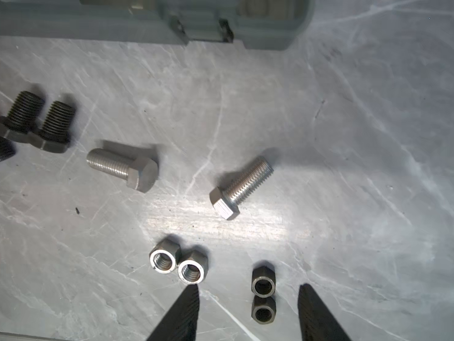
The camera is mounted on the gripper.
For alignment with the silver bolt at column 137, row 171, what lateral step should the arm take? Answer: Left: 7.6 centimetres
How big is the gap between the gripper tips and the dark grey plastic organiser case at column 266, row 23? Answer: 11.9 centimetres
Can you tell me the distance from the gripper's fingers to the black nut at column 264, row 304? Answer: 10.3 centimetres
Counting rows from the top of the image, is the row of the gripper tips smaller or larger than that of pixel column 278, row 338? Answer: Smaller
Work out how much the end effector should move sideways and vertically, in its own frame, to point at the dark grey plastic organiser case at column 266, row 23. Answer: Right: 1.0 centimetres, up: 10.5 centimetres
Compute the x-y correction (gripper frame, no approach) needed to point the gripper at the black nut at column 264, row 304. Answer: Right: 1.6 centimetres, down: 8.7 centimetres
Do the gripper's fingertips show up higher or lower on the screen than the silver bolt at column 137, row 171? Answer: Lower
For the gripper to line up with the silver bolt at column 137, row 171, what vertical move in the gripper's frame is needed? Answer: Up: 2.6 centimetres
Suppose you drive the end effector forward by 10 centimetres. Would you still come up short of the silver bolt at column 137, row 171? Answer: No
